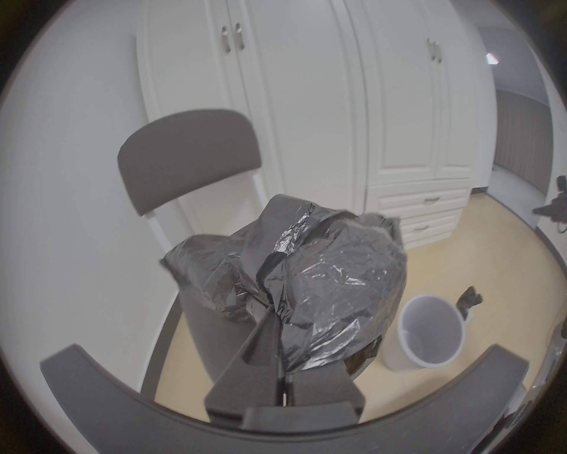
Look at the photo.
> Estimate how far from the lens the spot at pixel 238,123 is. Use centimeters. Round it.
About 39 centimeters
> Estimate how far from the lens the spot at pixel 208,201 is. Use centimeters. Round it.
About 60 centimeters
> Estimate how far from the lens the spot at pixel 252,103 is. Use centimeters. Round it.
About 41 centimeters
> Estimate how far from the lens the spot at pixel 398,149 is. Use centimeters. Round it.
About 48 centimeters
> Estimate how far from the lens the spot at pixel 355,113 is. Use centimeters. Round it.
About 42 centimeters
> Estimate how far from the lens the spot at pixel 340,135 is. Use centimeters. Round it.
About 47 centimeters
